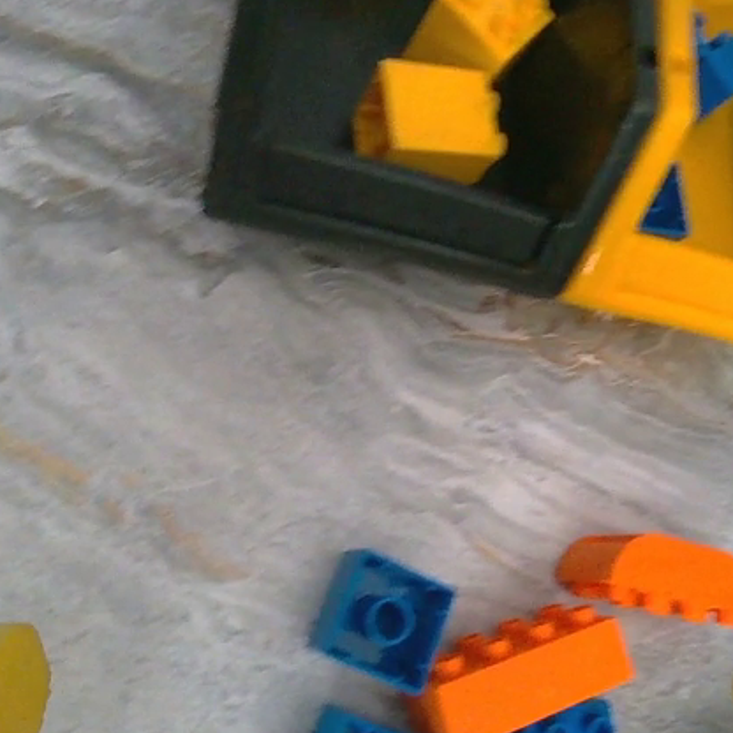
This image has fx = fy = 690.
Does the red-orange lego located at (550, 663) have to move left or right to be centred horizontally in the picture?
left
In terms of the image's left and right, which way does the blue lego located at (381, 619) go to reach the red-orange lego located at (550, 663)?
right
